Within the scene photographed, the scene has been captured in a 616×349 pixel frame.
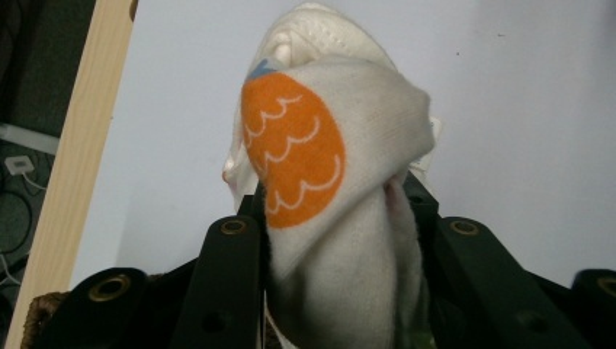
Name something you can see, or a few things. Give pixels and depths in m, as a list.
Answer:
- socks (327,189): 0.068 m

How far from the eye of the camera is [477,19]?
0.260m

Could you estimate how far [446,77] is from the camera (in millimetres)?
261

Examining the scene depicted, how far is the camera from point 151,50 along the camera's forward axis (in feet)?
1.137

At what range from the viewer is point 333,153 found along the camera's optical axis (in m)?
0.068

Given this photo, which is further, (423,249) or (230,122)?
(230,122)

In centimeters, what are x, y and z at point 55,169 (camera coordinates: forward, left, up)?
(38.1, 30.8, 0.7)

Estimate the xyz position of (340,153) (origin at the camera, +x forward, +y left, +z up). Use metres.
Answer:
(0.068, -0.007, 0.005)

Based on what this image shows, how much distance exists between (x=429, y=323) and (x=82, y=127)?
43.8cm

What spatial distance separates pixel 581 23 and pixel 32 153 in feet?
5.844

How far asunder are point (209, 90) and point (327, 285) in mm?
294

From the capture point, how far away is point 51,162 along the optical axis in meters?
1.305

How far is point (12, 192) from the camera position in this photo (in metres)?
1.352

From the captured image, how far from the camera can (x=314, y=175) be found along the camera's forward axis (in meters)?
0.069

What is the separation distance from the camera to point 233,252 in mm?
68

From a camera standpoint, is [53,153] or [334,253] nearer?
[334,253]

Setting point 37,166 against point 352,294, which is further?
point 37,166

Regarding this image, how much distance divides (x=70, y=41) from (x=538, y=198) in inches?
67.59
